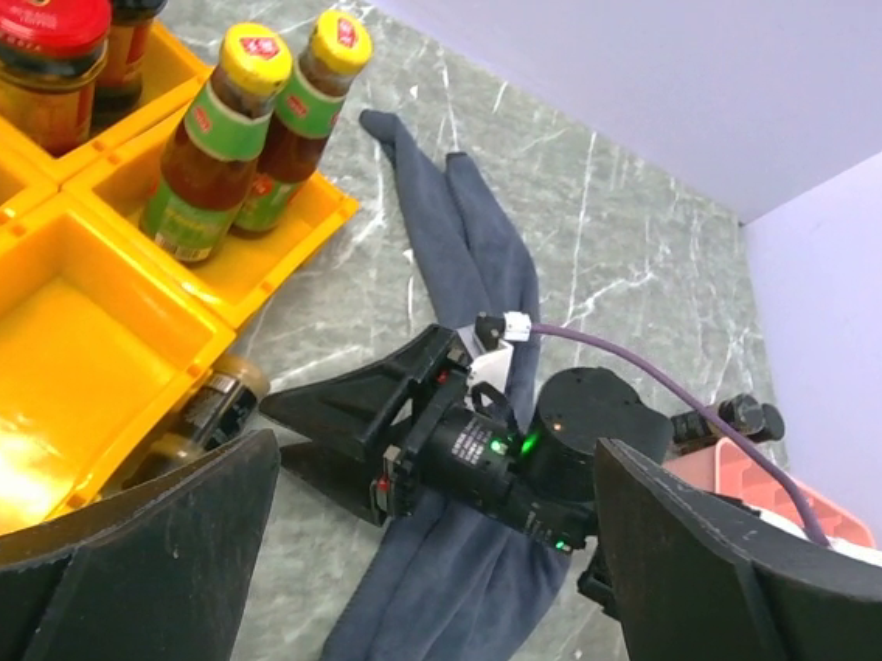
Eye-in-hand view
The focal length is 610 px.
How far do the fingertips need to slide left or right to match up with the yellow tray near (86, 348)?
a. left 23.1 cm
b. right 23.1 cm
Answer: a
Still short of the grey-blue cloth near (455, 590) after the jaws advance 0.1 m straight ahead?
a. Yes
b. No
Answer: b
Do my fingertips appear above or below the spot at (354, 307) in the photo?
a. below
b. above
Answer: a
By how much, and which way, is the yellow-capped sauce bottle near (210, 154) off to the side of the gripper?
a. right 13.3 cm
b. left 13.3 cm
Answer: b
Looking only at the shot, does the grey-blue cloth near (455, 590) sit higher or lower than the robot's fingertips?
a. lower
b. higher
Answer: a
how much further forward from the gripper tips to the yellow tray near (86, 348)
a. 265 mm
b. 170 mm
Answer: b
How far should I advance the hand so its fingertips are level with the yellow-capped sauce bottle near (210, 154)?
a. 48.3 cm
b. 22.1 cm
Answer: b
